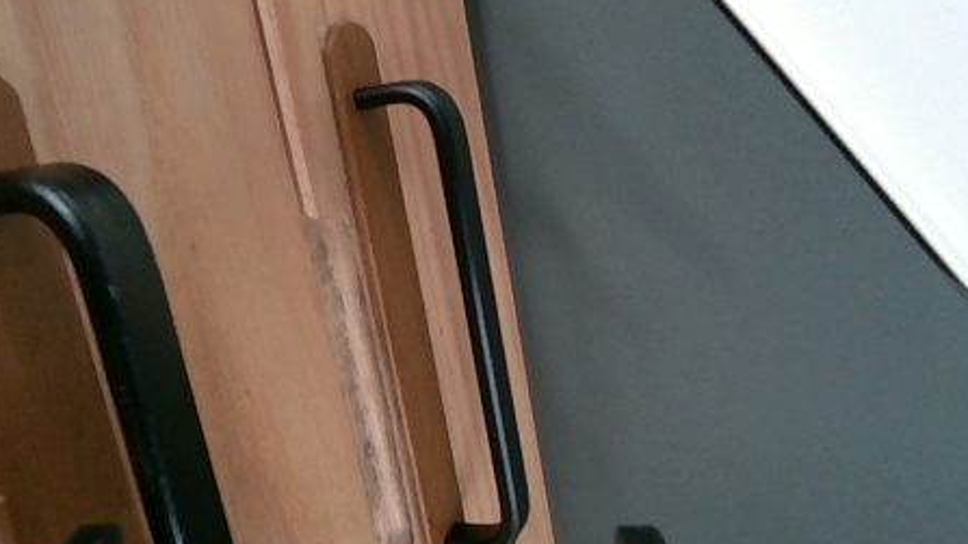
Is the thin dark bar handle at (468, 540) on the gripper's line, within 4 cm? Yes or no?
no
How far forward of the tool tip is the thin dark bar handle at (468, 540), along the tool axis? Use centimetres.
13.7 cm
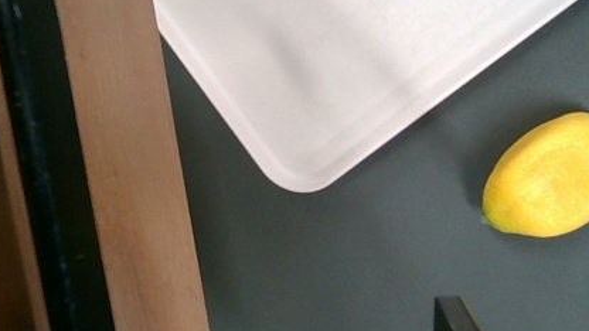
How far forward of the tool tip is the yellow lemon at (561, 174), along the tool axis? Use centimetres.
13.8 cm
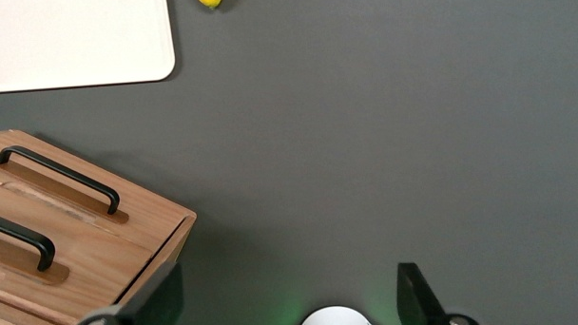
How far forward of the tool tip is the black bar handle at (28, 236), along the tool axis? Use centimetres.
21.1 cm
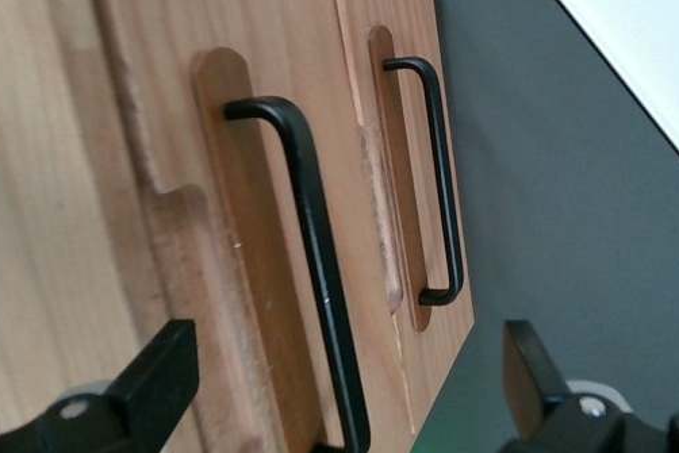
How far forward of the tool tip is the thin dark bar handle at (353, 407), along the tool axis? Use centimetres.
4.9 cm
